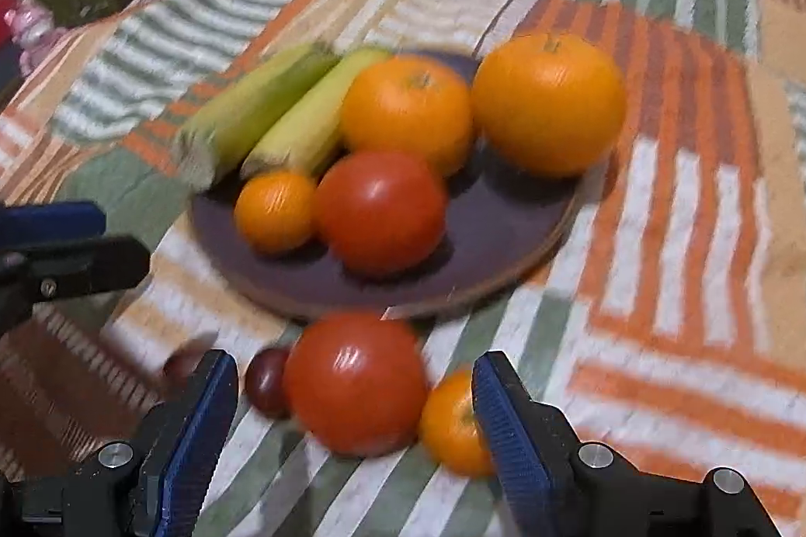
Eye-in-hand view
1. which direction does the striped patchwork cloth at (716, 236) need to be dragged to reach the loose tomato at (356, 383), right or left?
Left
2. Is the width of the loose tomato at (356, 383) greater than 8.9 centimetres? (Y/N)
N
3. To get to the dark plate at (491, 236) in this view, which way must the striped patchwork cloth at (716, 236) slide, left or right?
Left
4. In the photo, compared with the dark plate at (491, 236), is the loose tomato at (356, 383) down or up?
Down
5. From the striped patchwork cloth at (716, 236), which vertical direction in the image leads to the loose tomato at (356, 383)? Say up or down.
Down
